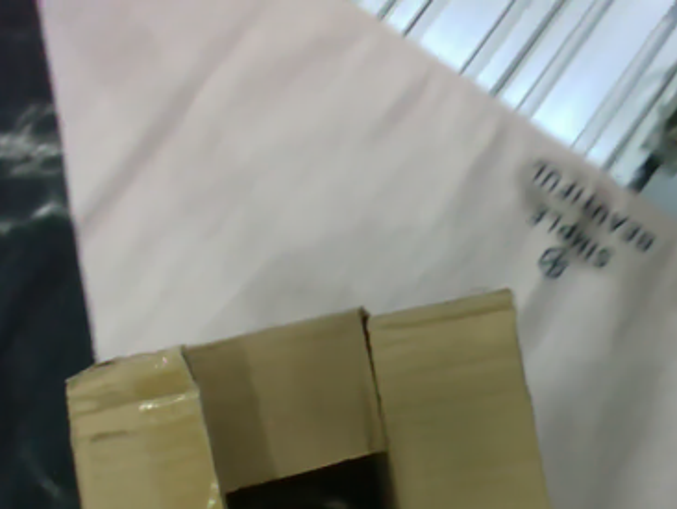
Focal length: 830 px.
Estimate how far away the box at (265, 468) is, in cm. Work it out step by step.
Real span: about 16.3 cm
Edges: (80, 493), (533, 434)
Apparent span = sqrt((533 - 80)^2 + (493 - 434)^2) = 457 px
Distance = focal length * real span / apparent span = 830 * 16.3 / 457 = 29.6 cm
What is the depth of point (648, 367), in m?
0.48
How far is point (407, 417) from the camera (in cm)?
31.8
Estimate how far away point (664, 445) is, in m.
0.48
